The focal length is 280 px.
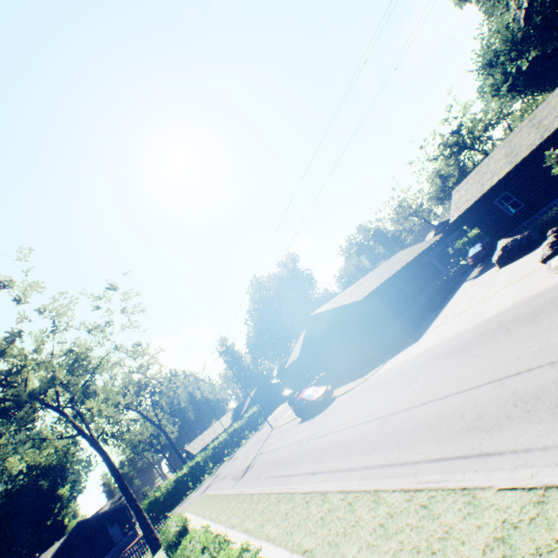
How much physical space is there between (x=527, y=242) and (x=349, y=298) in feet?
43.5

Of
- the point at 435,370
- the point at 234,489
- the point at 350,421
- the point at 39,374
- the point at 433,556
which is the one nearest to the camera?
the point at 433,556

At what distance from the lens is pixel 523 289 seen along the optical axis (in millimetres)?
11875

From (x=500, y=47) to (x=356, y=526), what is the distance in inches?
1778

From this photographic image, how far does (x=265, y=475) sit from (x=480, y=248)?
1023 inches

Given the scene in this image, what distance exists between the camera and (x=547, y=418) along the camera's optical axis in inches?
208

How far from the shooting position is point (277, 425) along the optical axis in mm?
32062

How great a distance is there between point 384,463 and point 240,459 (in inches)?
1090

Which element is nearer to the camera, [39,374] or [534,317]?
[534,317]

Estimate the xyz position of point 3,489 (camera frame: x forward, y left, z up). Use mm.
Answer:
(45969, 45322, -34692)

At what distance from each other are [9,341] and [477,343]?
88.4 ft

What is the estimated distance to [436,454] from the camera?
6758 mm

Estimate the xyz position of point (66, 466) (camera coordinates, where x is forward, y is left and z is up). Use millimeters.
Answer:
(64688, 49223, -43361)

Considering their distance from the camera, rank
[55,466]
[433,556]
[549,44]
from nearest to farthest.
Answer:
[433,556], [549,44], [55,466]

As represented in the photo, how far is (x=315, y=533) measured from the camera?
7422 mm

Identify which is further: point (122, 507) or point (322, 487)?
point (122, 507)

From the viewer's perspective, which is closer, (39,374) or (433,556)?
(433,556)

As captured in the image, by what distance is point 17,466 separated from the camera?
1998 inches

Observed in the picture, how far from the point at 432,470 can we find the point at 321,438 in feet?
31.9

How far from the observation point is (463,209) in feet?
71.6

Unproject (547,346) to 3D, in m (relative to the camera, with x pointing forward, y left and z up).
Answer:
(7.21, -6.93, -1.75)

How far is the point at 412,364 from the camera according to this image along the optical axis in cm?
1445

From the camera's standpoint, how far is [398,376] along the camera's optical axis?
14.4 metres
